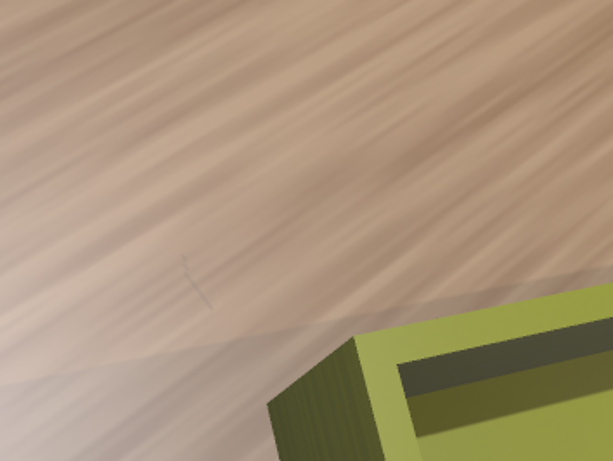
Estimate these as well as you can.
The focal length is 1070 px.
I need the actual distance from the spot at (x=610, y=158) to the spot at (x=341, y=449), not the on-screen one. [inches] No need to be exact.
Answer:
approximately 3 in
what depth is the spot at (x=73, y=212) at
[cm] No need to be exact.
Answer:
approximately 15 cm
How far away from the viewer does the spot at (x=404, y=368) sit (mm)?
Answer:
approximately 119 mm
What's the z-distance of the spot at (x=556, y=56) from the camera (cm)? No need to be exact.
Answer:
approximately 18 cm
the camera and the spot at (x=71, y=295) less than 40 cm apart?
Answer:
yes
